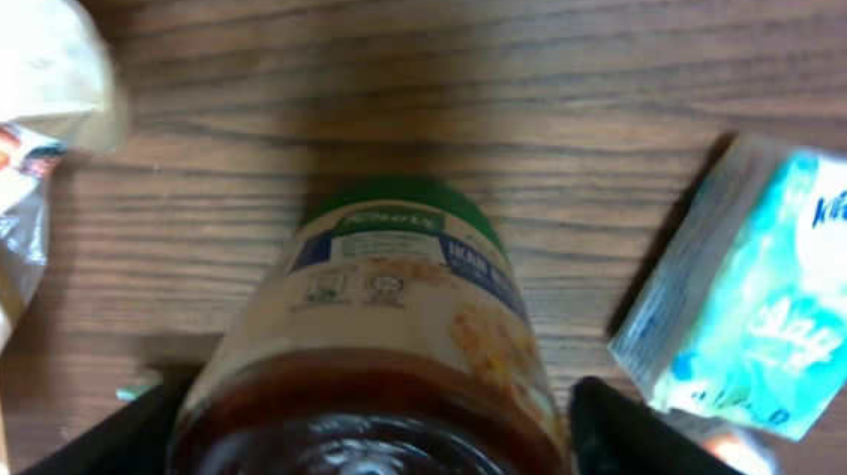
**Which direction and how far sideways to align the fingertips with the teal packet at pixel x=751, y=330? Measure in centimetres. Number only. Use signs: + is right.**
8.9

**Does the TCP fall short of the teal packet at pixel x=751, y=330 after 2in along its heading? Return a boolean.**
False

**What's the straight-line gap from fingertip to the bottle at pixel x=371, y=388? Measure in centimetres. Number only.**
3.3

